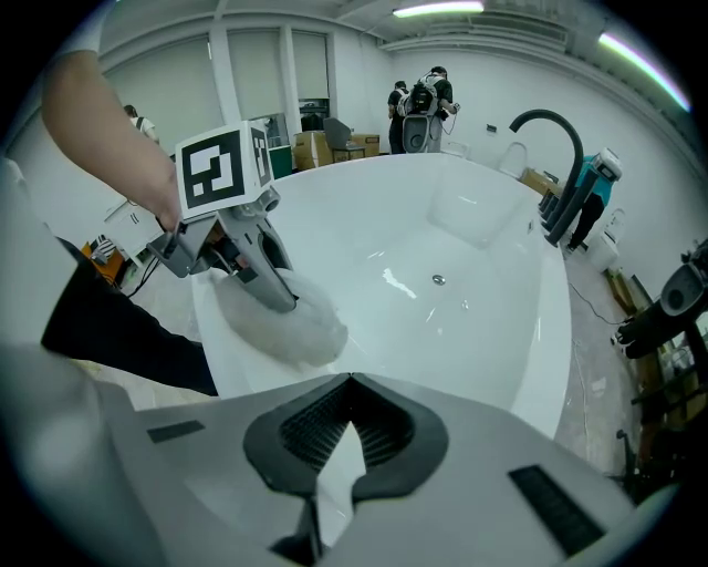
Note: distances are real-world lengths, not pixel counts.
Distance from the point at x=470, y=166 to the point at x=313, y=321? 126.6cm.
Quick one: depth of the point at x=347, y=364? 50.6cm.
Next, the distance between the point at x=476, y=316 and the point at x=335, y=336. 68.2cm.
